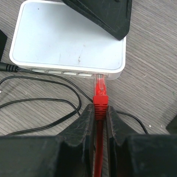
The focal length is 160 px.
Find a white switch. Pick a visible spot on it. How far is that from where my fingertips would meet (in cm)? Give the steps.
Where the fingertips would meet: pixel (100, 109), depth ≈ 14.9 cm
White switch: pixel (60, 36), depth ≈ 14.6 cm
Ahead = object depth - fingertip depth = 14.6 - 14.9 = -0.3 cm
Right of the fingertips ≈ -3.7 cm
Down from the fingertips ≈ -6.7 cm
Distance = sqrt(ahead^2 + right^2 + down^2) = sqrt((-0.3)^2 + (-3.7)^2 + (-6.7)^2) = 7.7 cm
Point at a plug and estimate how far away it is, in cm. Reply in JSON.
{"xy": [100, 82], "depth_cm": 14.0}
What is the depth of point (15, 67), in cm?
14.8
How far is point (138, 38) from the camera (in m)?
0.179
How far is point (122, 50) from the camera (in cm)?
14.8
